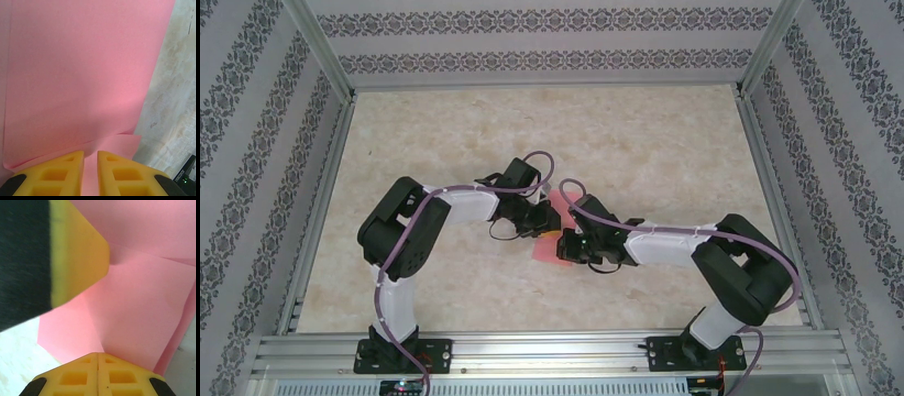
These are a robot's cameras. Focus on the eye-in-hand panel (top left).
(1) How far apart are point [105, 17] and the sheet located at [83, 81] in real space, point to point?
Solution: Around 0.030 meters
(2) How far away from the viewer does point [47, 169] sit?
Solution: Around 0.068 meters
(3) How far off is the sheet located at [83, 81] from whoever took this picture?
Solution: Around 0.076 meters
